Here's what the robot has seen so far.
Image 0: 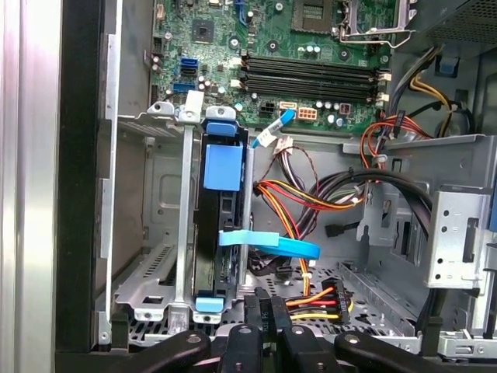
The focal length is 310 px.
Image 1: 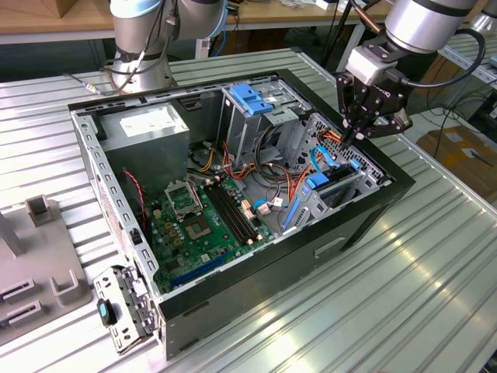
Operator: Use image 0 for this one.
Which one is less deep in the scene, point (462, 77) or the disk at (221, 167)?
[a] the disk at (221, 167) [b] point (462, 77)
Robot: a
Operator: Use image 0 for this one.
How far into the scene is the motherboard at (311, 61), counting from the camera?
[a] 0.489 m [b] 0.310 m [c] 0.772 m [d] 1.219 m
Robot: b
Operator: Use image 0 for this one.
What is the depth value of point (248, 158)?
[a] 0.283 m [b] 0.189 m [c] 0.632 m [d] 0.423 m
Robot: b
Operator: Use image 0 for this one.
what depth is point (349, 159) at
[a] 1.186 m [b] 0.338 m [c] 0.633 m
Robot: b
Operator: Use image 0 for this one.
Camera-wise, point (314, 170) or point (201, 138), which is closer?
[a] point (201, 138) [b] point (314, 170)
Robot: a
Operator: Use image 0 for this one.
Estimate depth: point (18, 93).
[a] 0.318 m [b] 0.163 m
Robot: a
